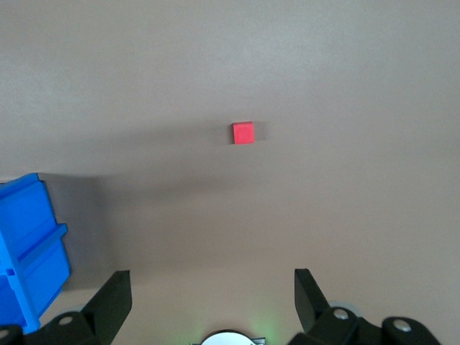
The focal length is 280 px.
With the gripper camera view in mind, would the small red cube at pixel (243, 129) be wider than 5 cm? No.
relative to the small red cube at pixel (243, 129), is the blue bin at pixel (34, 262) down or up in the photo Down.
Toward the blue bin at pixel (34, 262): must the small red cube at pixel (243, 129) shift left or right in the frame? Left.
